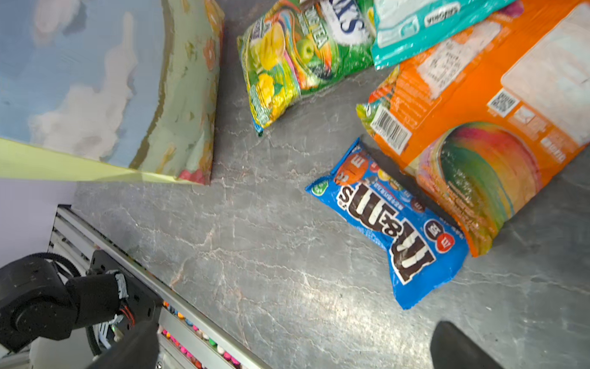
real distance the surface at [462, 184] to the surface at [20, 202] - 75.5 centimeters.
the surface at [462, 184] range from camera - 17.9 centimeters.
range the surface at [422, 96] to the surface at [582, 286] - 13.8 centimeters.
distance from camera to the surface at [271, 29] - 28.5 centimeters.
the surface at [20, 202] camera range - 56.8 centimeters.
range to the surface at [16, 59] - 16.5 centimeters.
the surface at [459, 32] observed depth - 19.1 centimeters.
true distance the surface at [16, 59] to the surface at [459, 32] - 27.6 centimeters.
